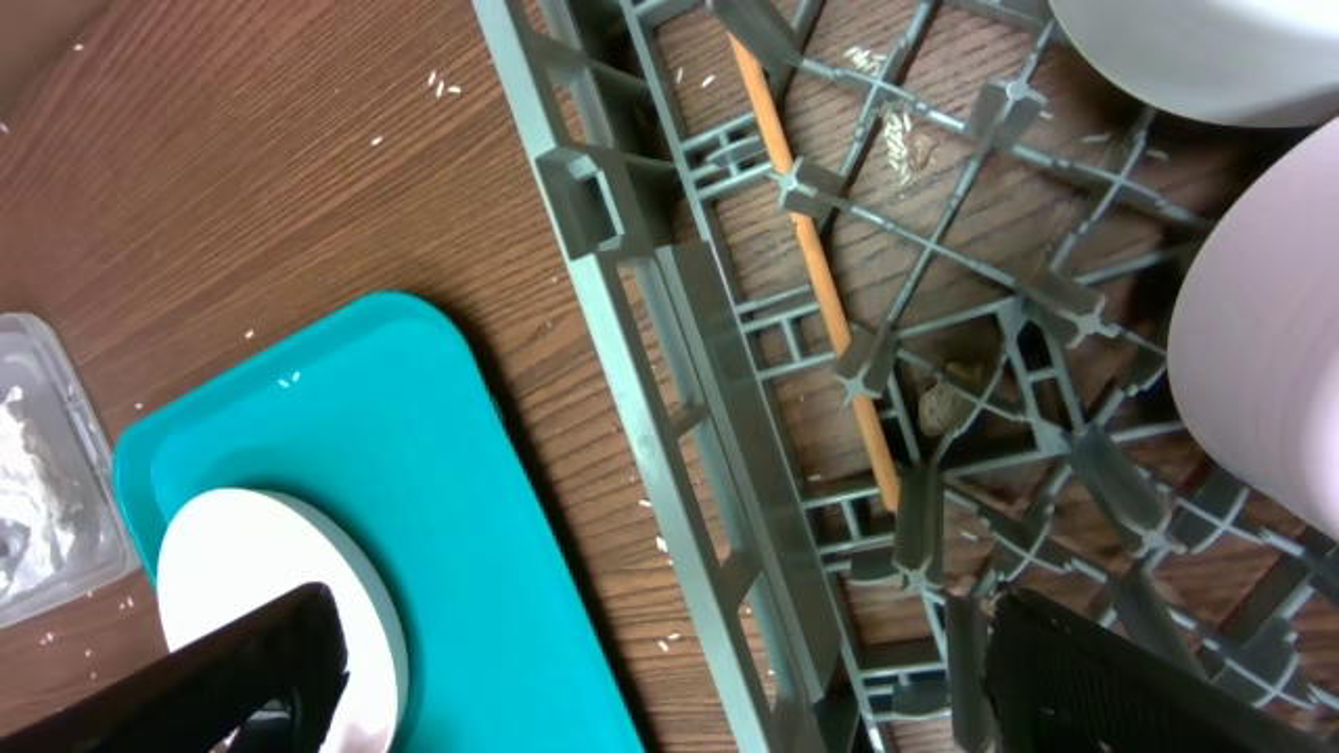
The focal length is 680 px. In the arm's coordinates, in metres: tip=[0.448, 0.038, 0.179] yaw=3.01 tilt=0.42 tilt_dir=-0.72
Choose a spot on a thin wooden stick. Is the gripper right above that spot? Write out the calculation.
Thin wooden stick: at (756, 82)
Where the gripper would land: (829, 376)
Gap right in the image ≈ -0.028 m
Gap up in the image ≈ 0.104 m
Image right, in the arm's axes = (cos(yaw), sin(yaw)) = (cos(3.01), sin(3.01)) = (-0.991, 0.131)
Image up, in the arm's axes = (-sin(yaw), cos(yaw)) = (-0.131, -0.991)
Move = gap right × image right + gap up × image up = -0.028 × (-0.991, 0.131) + 0.104 × (-0.131, -0.991) = (0.014, -0.107) m
New position = tip + move = (0.448, 0.038) + (0.014, -0.107) = (0.462, -0.069) m
Length of the move = √(0.014² + (-0.107)²) = 0.108 m
Lined up (within 0.02 m)? 0.108 ≥ 0.02, so no
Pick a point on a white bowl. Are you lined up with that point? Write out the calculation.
White bowl: at (1229, 61)
Where the gripper would land: (829, 376)
Gap right in the image ≈ 0.089 m
Gap up in the image ≈ 0.090 m
Image right, in the arm's axes = (cos(yaw), sin(yaw)) = (cos(3.01), sin(3.01)) = (-0.991, 0.131)
Image up, in the arm's axes = (-sin(yaw), cos(yaw)) = (-0.131, -0.991)
Move = gap right × image right + gap up × image up = 0.089 × (-0.991, 0.131) + 0.090 × (-0.131, -0.991) = (-0.100, -0.078) m
New position = tip + move = (0.448, 0.038) + (-0.100, -0.078) = (0.348, -0.040) m
Length of the move = √((-0.100)² + (-0.078)²) = 0.127 m
Lined up (within 0.02 m)? 0.127 ≥ 0.02, so no
